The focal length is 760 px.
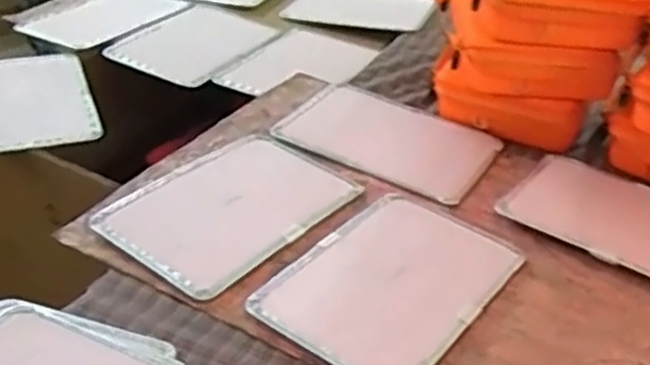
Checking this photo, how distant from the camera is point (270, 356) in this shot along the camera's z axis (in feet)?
2.080

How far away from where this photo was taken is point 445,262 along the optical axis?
719 millimetres

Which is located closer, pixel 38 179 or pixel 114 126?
pixel 38 179

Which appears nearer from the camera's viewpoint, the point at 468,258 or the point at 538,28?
the point at 468,258

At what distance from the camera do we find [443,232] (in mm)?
762

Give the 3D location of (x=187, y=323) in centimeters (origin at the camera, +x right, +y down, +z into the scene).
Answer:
(-11.8, 12.2, 65.9)

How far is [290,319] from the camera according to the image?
0.656 m

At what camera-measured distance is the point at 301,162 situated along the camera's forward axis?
85.1 cm

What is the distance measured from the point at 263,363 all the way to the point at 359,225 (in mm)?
195

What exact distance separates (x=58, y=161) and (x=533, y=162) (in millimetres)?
573

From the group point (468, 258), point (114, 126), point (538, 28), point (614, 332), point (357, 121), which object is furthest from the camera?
point (114, 126)

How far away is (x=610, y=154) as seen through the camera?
897 millimetres

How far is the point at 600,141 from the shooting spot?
92.5 cm

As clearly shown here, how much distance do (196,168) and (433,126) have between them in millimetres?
293

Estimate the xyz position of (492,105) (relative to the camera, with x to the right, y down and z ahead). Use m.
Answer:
(0.204, -0.093, 0.911)

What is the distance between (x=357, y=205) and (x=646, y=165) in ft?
1.123

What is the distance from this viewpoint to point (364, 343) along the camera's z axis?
2.079 feet

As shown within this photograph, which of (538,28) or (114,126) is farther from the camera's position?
(114,126)

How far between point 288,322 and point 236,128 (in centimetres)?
32.7

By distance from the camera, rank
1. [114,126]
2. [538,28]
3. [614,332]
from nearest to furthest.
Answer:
[614,332] < [538,28] < [114,126]

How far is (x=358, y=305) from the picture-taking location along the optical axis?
664 millimetres

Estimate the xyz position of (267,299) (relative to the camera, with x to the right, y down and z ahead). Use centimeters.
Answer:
(-5.0, 10.3, 66.8)

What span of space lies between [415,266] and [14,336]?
34.6 centimetres
